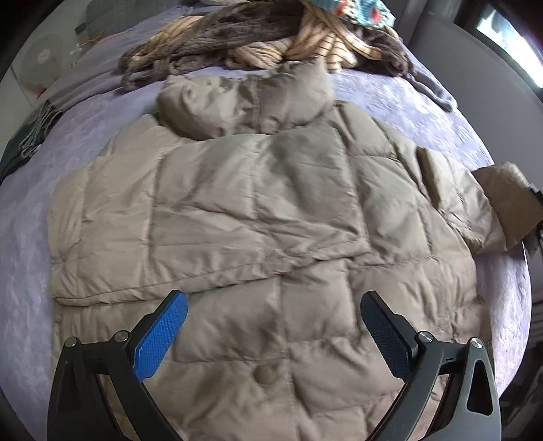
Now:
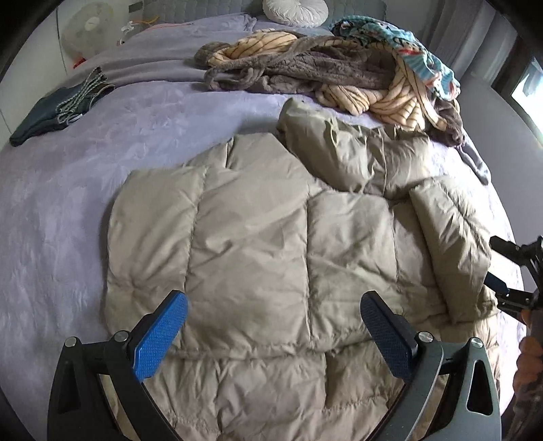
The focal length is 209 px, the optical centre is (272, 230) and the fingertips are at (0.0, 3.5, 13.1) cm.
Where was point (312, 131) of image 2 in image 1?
[171, 98]
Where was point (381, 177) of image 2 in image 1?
[250, 114]
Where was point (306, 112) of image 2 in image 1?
[172, 84]
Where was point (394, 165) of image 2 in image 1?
[269, 97]
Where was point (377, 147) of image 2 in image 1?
[246, 87]
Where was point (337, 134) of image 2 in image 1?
[193, 91]
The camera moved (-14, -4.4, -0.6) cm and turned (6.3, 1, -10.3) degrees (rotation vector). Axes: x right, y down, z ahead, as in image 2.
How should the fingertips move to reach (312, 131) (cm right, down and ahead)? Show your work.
In image 1: (171, 98)
Lens distortion: too large to triangulate
Depth by eye ≈ 21.3 cm
Right of the camera ≈ 4.5 cm
Down from the camera ≈ -11.2 cm
From the fingertips = (right, down, depth) − fingertips = (4.5, -11.2, 21.3) − (0.0, 3.5, 13.1) = (4.5, -14.7, 8.2) cm
Is that point where the fingertips would close? no
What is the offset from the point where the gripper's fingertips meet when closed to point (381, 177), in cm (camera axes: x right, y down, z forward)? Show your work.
In image 1: (250, 114)
Lens distortion: too large to triangulate
Depth by eye ≈ 22.7 cm
Right of the camera ≈ 13.4 cm
Down from the camera ≈ -6.5 cm
From the fingertips = (right, down, depth) − fingertips = (13.4, -6.5, 22.7) − (0.0, 3.5, 13.1) = (13.4, -10.0, 9.6) cm
Is that point where the fingertips would close? no
